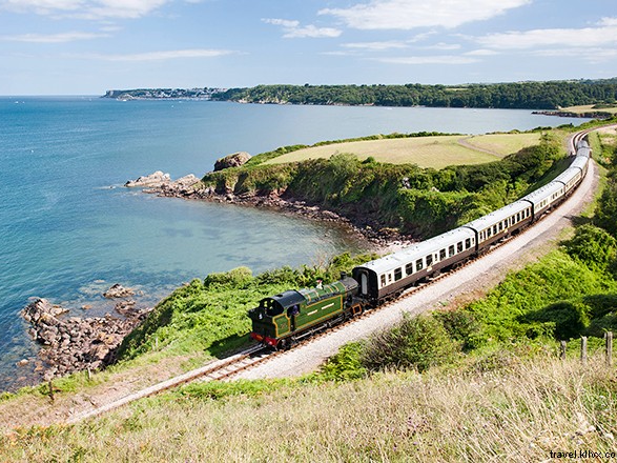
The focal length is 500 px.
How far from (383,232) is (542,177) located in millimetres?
22171

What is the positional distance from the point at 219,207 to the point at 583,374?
224ft

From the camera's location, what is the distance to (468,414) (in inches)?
330

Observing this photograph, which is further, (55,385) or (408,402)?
(55,385)

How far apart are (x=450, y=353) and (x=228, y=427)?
913cm

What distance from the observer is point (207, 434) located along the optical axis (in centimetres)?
967

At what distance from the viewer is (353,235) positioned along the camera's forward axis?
59220 mm

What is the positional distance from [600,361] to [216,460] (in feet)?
27.4

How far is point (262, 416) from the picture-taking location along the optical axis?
11.6m

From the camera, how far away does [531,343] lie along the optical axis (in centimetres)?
1824

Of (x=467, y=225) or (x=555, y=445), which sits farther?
(x=467, y=225)

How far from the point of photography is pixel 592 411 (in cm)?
748

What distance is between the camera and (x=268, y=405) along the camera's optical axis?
1357 centimetres

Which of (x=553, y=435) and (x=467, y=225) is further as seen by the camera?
(x=467, y=225)

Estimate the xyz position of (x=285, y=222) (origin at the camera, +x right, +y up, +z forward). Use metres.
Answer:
(-3.04, 1.18, 65.73)

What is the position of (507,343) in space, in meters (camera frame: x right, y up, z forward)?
(7.11, -4.01, 17.58)

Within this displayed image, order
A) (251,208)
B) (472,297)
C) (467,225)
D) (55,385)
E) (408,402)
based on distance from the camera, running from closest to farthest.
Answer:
(408,402) → (55,385) → (472,297) → (467,225) → (251,208)

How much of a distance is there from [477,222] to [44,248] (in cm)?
4507

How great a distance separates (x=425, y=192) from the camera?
2400 inches

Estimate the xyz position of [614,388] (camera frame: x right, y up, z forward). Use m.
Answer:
(5.49, -2.82, 8.77)

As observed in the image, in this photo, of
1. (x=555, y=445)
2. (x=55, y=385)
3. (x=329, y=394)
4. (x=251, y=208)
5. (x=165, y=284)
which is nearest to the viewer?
(x=555, y=445)

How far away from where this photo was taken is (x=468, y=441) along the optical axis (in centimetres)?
734

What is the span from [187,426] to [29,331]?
102 feet
